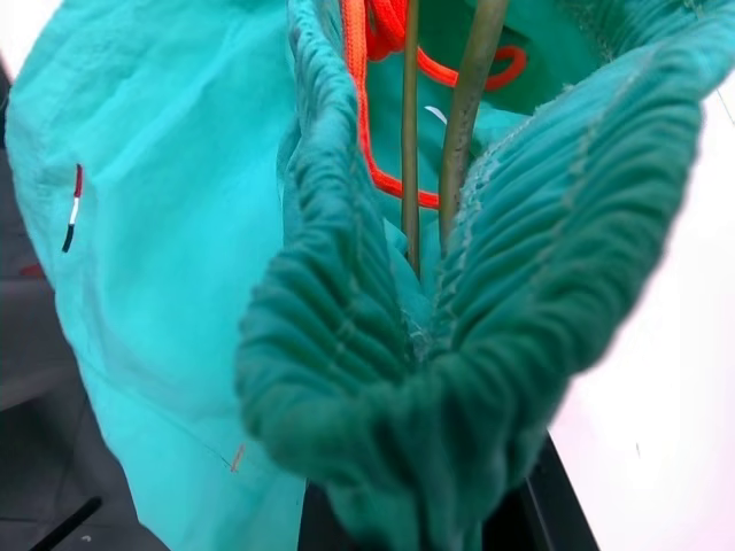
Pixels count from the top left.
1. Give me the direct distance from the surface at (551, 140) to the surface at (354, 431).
53 millimeters
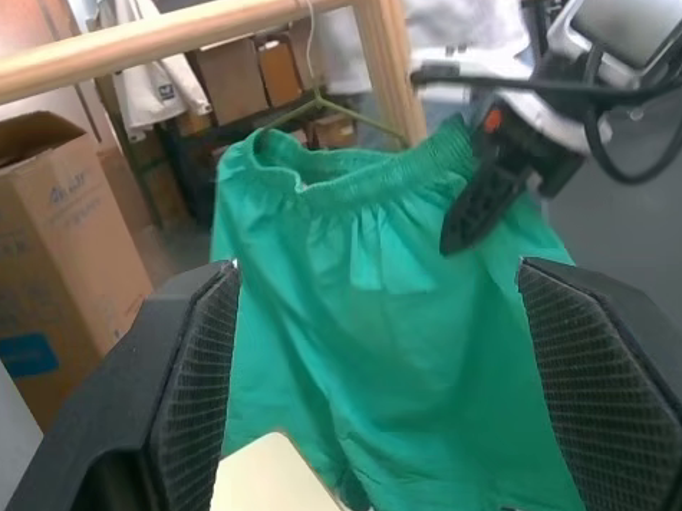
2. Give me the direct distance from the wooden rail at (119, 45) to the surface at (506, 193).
329 millimeters
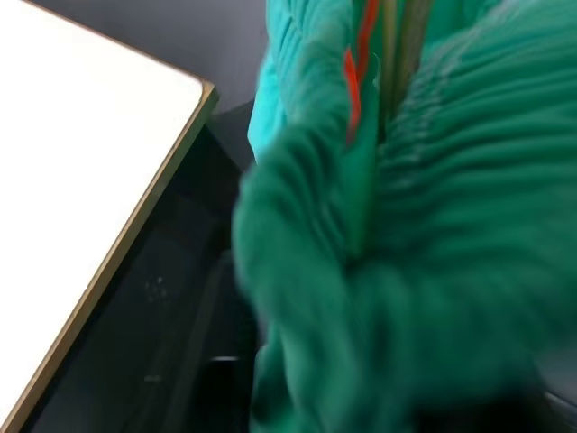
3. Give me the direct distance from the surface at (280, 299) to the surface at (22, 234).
291 millimeters
